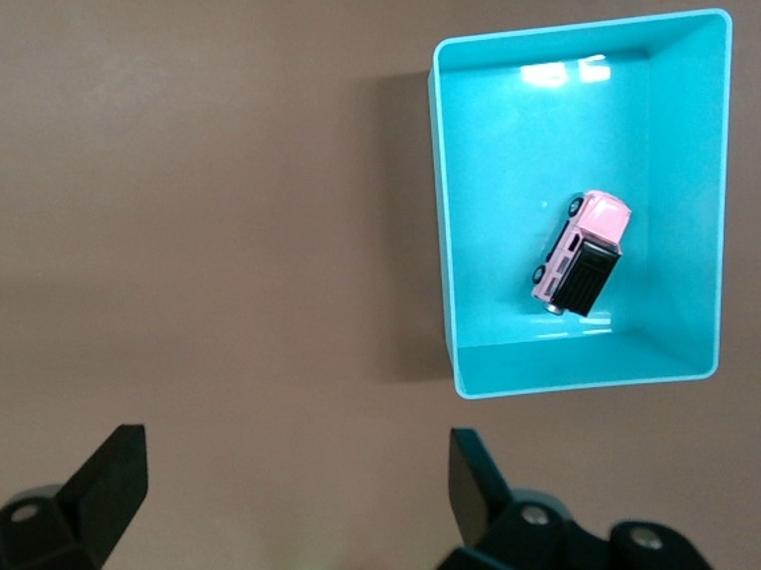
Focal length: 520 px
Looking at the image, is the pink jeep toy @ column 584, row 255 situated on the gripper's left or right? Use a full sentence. Horizontally, the pink jeep toy @ column 584, row 255 is offset from the gripper to the right.
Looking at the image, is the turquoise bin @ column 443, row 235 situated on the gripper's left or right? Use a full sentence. Horizontally, the turquoise bin @ column 443, row 235 is offset from the gripper to the right.
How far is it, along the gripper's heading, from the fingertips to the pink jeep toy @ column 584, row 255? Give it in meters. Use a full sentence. The gripper's remaining advance to be level with the pink jeep toy @ column 584, row 255 is 0.339 meters.
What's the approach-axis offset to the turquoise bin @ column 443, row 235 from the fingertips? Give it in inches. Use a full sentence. Depth-wise, along the approach, the turquoise bin @ column 443, row 235 lies in front of the fingers by 11.7 inches.
